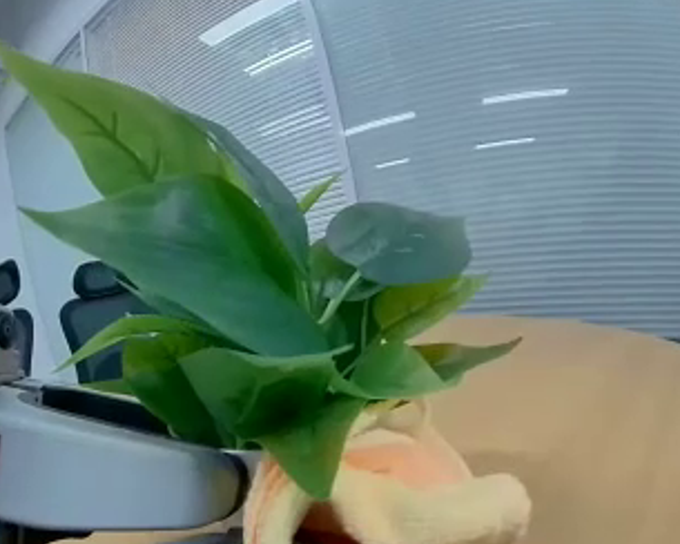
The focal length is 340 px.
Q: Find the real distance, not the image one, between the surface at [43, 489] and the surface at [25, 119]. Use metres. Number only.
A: 2.694
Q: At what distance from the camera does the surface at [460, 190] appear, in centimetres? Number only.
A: 93.2
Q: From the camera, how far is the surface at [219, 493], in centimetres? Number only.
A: 7.4
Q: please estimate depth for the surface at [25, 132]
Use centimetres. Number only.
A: 162.0
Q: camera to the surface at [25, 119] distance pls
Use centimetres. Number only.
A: 161.6
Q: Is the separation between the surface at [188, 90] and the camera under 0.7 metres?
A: no
